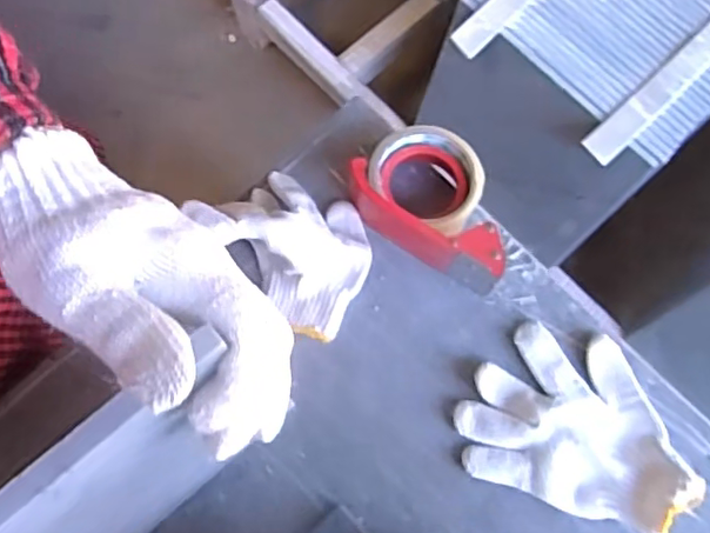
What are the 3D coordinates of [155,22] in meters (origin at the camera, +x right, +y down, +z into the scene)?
(-0.393, -0.480, 1.325)

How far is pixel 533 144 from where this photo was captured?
86.3 centimetres

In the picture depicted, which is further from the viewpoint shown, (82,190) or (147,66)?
(147,66)

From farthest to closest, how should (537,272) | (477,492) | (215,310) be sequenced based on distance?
(537,272) → (477,492) → (215,310)

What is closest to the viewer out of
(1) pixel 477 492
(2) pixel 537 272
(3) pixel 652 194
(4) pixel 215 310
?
(4) pixel 215 310

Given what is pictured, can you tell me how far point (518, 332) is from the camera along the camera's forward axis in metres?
0.54

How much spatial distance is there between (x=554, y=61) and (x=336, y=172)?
349mm

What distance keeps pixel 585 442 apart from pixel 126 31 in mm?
1190

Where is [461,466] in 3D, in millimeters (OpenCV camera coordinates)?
(82, 153, 519)

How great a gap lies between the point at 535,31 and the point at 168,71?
79.4 centimetres

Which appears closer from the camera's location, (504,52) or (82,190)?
(82,190)

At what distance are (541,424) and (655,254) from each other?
798mm

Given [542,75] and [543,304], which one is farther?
[542,75]

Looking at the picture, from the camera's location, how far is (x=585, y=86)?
766 mm

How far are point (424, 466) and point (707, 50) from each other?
0.60 metres

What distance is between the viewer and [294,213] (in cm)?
52.6

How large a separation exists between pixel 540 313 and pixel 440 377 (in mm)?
100

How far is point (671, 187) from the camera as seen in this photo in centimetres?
122.9

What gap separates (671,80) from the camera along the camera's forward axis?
2.517 ft

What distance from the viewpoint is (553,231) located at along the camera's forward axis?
0.93 meters

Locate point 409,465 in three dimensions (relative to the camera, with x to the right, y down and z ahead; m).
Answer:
(0.042, 0.152, 0.520)

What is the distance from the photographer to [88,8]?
4.395 feet

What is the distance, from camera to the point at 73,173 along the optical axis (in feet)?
0.86
